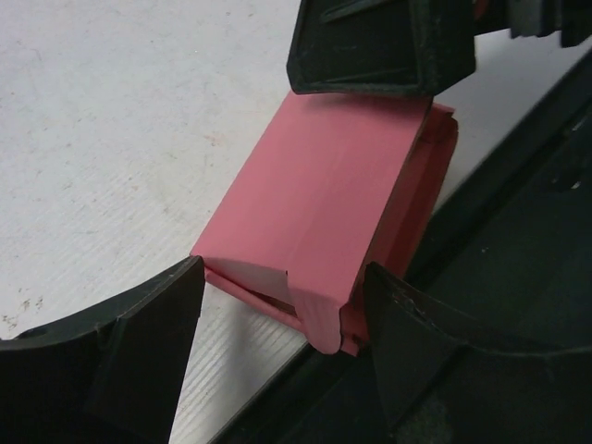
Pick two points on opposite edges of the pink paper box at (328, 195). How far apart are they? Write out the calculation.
Physical size ≈ 8.8 cm
Edges: (253, 150), (414, 248)
Size in pixels = √((414 − 253)² + (248 − 150)²) = 188 px
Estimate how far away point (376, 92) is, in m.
0.117
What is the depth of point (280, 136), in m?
0.169
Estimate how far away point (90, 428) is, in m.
0.073
